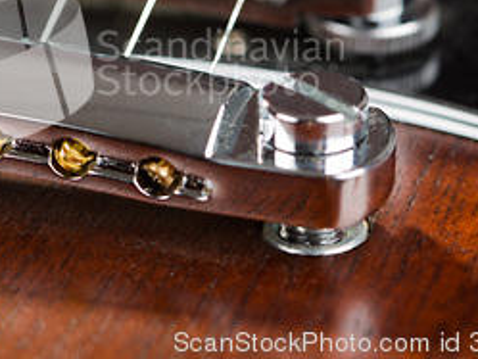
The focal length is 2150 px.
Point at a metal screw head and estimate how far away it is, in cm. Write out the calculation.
Position in the image: (313, 114)
Edge pixels: (262, 118), (367, 110)
Size in the image = √((367 - 262)² + (118 - 110)²) = 105 px
Physical size ≈ 1.2 cm
Distance = focal length × physical size / size in the image = 2150 × 1.2 / 105 = 24.6 cm
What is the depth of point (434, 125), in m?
0.270
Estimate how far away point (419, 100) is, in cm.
27.2
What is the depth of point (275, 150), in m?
0.244
